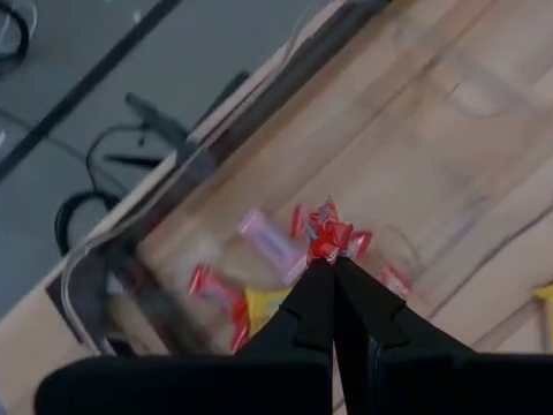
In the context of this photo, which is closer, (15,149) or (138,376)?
(138,376)

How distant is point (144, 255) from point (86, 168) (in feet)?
4.04

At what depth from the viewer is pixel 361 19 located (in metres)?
0.31

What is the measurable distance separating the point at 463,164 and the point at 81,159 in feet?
4.71

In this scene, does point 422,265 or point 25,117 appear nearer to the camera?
point 422,265

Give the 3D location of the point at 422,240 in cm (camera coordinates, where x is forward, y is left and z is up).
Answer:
(27.8, -11.1, -2.5)

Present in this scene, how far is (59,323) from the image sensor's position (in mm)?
339

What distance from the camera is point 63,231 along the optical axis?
4.468 feet

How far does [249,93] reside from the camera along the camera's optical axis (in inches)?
12.27

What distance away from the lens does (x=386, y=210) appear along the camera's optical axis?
28.8cm

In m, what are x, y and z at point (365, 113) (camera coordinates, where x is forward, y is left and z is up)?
(0.305, -0.074, 0.077)

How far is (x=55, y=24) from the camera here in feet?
5.12

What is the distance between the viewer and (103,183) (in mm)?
1363

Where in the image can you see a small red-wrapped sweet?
[325,235]

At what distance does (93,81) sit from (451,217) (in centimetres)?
153.4

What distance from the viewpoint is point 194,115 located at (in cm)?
132.3

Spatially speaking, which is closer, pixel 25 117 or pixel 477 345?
pixel 477 345

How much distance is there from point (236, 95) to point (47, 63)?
1.58m
